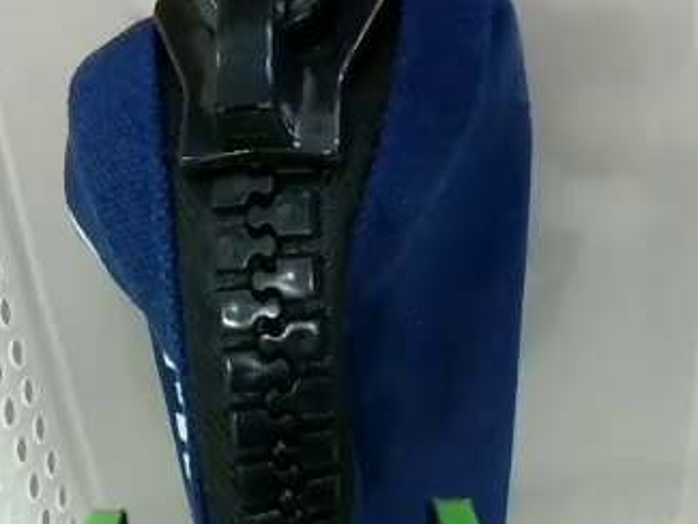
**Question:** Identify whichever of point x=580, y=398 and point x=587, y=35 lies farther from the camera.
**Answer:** point x=580, y=398

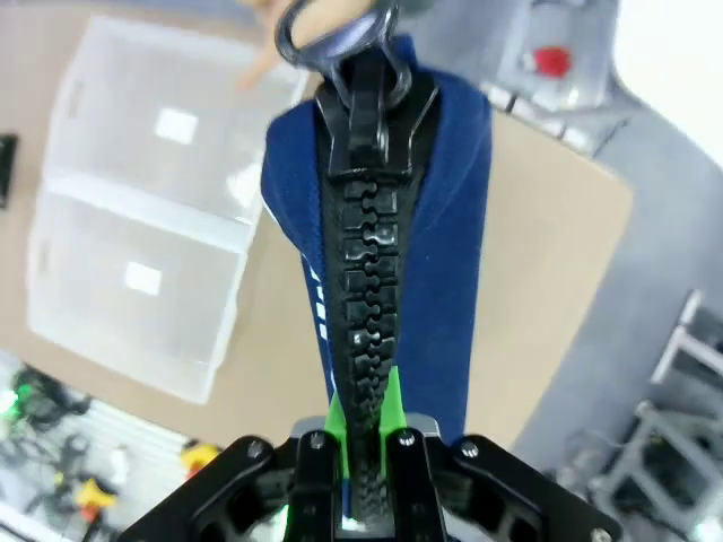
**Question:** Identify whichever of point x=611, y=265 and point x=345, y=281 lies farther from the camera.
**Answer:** point x=611, y=265

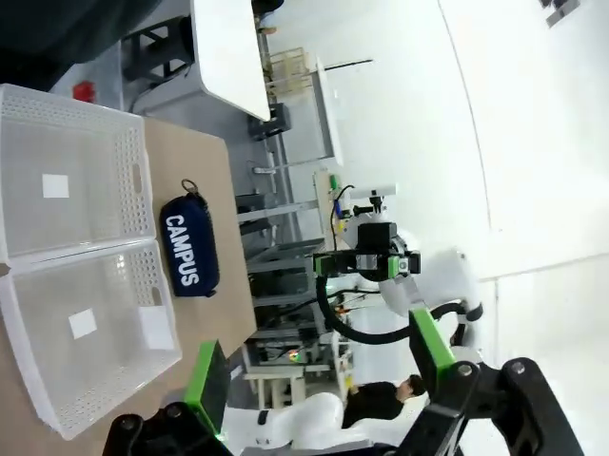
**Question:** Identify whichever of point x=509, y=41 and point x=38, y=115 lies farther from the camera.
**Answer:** point x=509, y=41

